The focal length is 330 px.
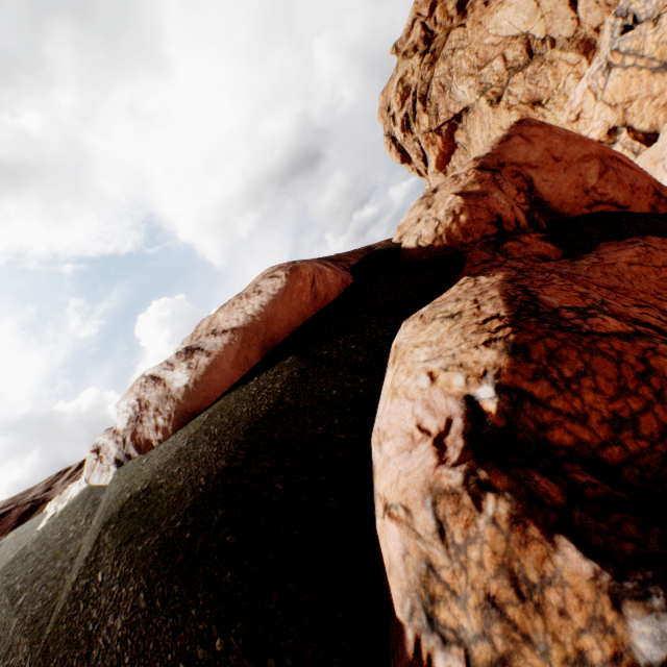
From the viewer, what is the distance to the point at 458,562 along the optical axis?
2.35 metres

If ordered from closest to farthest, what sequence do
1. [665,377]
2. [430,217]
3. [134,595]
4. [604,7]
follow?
[665,377], [134,595], [430,217], [604,7]

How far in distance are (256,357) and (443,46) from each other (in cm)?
4267

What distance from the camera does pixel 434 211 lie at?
7.57 metres

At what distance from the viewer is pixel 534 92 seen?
27.4 metres

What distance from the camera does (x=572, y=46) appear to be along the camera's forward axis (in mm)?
25406

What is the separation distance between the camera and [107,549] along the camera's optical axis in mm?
3883

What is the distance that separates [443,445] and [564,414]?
37.6 inches

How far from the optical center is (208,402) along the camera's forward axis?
571 cm

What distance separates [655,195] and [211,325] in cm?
1086

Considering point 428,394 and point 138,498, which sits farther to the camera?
point 138,498

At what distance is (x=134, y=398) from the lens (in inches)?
264

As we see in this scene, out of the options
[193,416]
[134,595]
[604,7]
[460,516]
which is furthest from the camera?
[604,7]

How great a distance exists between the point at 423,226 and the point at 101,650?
8115 millimetres

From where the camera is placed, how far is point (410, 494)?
2.70m

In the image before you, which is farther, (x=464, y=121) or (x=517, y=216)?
(x=464, y=121)

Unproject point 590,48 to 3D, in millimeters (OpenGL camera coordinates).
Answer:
(19089, 21180, -24781)

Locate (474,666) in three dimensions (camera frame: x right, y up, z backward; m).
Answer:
(0.91, -2.14, -2.14)

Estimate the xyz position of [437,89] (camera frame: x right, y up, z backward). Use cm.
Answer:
(1045, 2462, -3359)

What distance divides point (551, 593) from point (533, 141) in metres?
9.58

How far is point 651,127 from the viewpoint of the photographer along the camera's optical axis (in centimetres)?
1895

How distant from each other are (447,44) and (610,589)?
4332 centimetres
